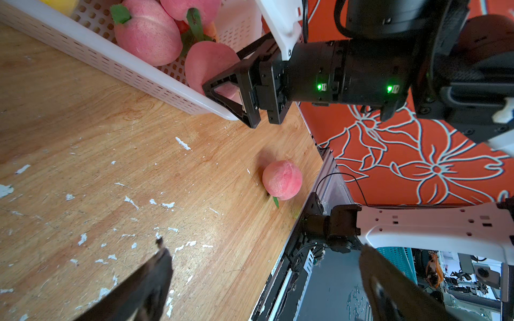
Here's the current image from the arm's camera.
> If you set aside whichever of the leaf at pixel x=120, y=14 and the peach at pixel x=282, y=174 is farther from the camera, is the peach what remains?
No
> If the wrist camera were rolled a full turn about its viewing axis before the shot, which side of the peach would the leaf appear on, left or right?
Left
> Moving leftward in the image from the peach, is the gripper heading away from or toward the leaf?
Toward
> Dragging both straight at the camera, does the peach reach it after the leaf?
Yes
